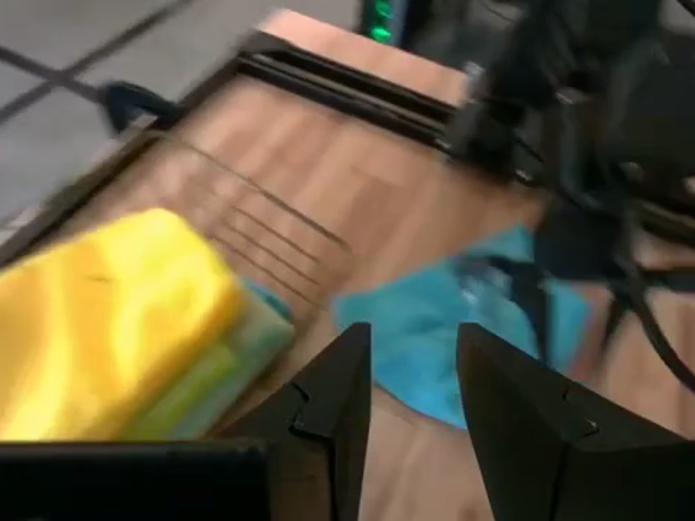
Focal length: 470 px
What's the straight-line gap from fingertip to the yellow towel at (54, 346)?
30.3 cm
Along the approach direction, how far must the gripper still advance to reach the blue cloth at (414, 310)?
32.6 cm
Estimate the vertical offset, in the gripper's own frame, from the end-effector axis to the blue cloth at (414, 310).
down by 14.6 cm
